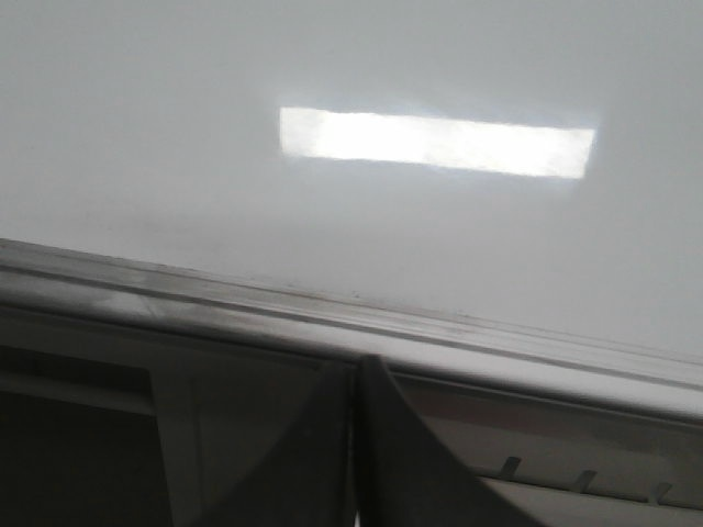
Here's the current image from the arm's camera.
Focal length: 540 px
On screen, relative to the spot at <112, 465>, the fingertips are higher.
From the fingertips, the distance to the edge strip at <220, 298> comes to 3.1 in.
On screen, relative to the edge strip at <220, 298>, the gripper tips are lower.
